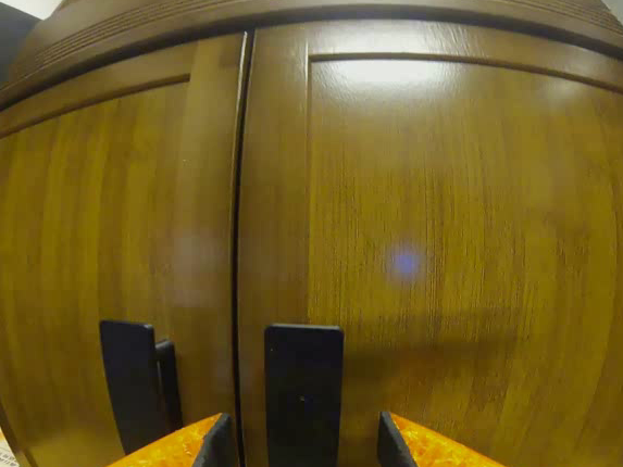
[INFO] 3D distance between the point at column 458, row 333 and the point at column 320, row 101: 136 mm
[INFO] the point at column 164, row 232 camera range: 165 mm
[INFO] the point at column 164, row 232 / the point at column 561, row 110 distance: 216 mm
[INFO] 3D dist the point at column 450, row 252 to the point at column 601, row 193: 92 mm
